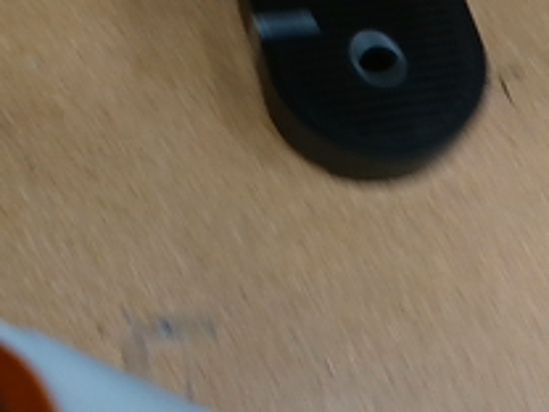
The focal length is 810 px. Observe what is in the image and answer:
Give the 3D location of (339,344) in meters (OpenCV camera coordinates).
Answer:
(0.031, 0.066, 0.384)

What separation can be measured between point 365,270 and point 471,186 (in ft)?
0.254

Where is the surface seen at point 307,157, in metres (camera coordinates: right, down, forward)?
(0.017, -0.025, 0.418)

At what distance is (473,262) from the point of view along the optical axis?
41.0 centimetres

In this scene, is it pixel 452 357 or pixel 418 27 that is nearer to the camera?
pixel 452 357

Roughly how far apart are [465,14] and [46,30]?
227 millimetres

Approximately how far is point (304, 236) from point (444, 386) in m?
0.098

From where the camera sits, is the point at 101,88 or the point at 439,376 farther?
the point at 101,88

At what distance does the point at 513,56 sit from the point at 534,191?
0.085 metres

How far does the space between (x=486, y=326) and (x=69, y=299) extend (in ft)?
0.658

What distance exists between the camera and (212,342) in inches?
14.86

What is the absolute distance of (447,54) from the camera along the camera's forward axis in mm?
426

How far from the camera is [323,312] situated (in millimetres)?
390

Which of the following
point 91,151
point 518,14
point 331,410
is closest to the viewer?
point 331,410

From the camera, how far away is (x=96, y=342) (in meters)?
0.371

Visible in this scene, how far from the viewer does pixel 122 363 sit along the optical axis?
36.8 centimetres

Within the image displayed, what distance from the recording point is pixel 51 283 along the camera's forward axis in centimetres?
38.0

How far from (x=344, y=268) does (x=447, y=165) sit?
3.31 inches

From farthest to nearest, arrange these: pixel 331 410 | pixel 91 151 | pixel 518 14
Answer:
pixel 518 14 → pixel 91 151 → pixel 331 410

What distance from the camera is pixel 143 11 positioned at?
447 mm

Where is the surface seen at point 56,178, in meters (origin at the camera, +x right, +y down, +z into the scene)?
(-0.108, -0.014, 0.402)

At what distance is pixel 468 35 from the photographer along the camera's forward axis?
433 millimetres

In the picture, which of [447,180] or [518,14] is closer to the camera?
[447,180]
